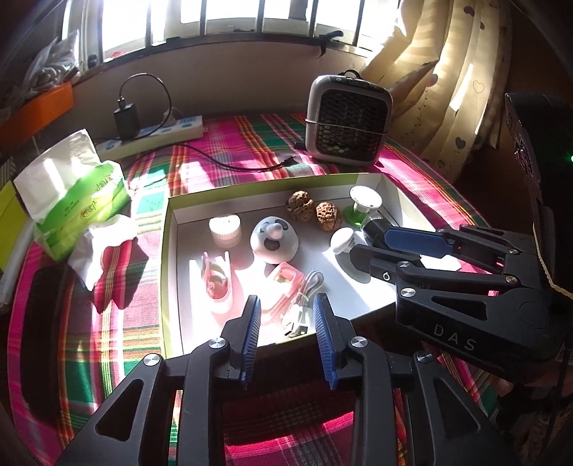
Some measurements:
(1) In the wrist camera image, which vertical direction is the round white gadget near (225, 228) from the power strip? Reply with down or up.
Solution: Down
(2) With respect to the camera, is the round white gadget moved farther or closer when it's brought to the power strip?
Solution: Farther
